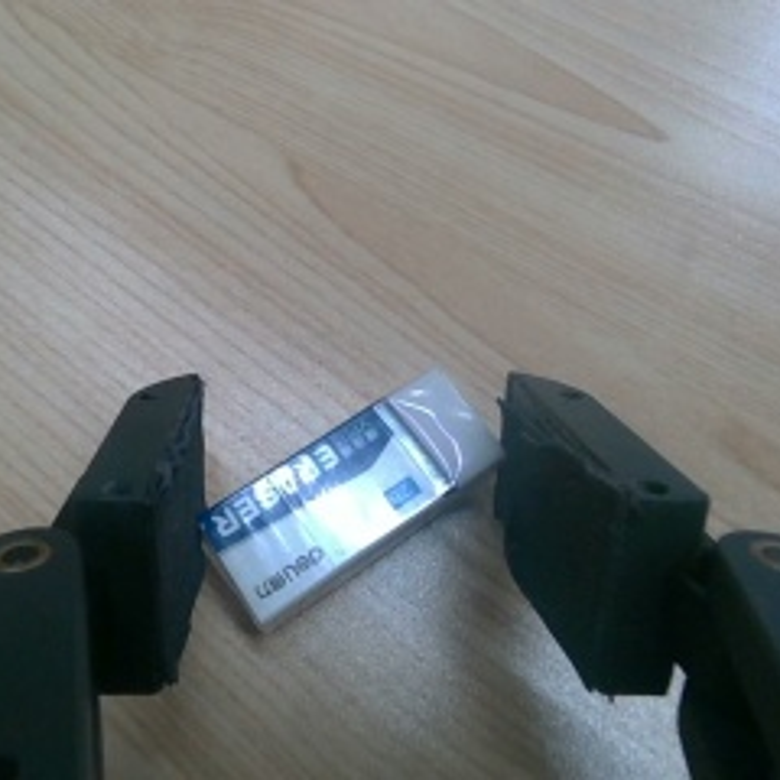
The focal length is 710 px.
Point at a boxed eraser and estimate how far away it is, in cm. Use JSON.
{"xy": [336, 502], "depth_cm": 8.9}
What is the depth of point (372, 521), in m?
0.088
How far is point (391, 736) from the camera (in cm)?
9.8
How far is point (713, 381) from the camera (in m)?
0.120
